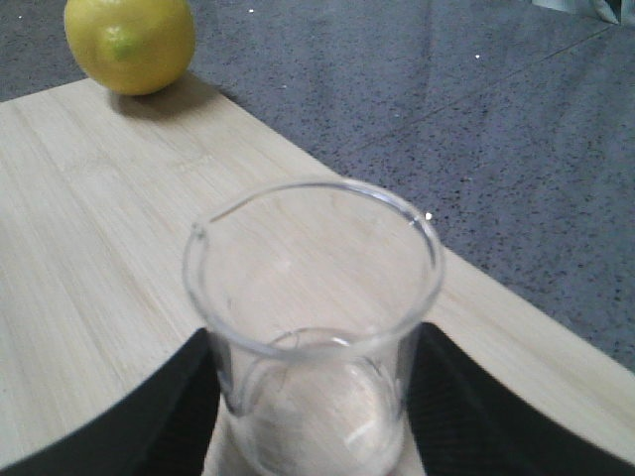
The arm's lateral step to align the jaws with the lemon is 0.089 meters to the left.
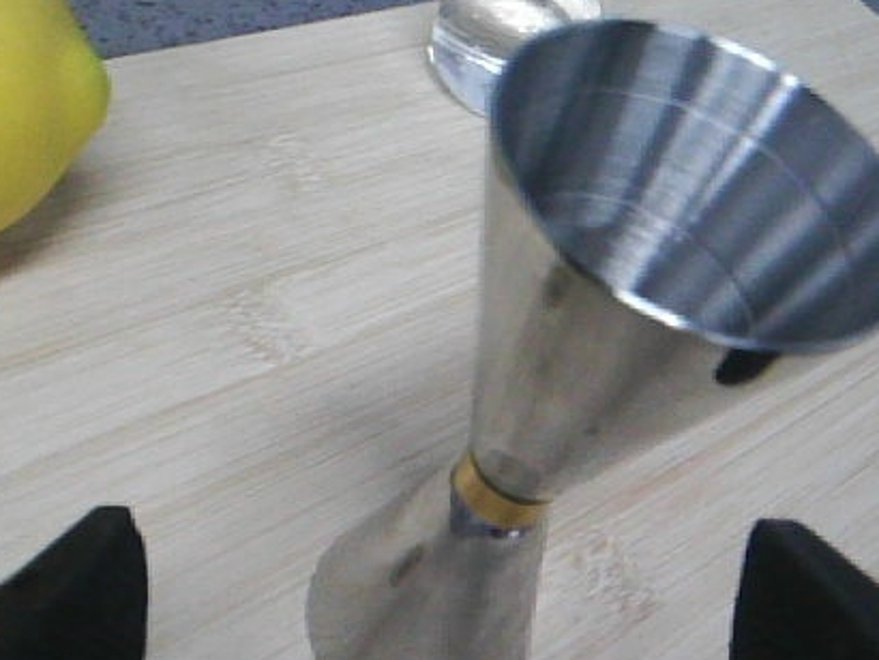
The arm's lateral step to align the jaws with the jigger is 0.032 meters to the right.
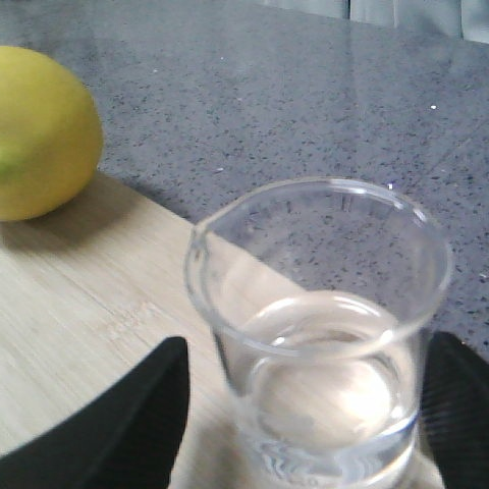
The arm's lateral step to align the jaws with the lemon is 0.092 meters to the left.
